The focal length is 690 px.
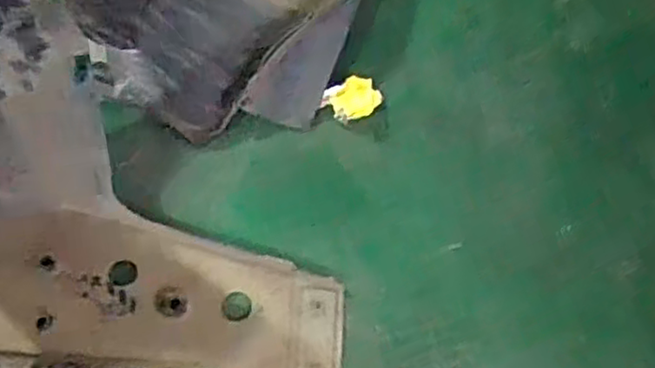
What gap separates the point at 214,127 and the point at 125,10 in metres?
0.188

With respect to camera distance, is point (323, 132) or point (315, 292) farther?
point (323, 132)

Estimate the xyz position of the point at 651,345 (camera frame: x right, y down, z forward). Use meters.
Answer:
(0.420, 0.210, 0.891)

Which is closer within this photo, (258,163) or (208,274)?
(208,274)

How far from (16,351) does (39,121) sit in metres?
0.259

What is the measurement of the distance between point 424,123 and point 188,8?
0.343 metres

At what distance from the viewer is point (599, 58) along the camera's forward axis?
101.0cm

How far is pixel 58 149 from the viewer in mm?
702

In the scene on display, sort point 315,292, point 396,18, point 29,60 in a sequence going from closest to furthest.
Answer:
point 29,60
point 315,292
point 396,18

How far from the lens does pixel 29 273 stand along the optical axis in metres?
0.782

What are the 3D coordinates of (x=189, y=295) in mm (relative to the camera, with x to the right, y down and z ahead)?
(-158, 128, 785)

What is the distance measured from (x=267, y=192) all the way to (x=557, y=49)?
0.516 meters

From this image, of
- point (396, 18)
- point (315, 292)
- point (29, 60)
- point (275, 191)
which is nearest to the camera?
point (29, 60)

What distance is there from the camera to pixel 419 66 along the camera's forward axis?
0.970 m

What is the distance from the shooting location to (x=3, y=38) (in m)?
0.604

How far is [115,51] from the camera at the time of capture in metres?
0.894

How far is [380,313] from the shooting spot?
2.716 ft

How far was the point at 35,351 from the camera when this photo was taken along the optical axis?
744 mm

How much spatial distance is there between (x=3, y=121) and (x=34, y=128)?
2.8 centimetres

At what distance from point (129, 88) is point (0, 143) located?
254mm

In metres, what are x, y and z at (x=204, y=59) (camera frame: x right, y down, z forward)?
(-0.165, -0.167, 0.920)

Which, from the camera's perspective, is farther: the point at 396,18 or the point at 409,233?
the point at 396,18

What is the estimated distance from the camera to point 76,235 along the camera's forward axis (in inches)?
31.73
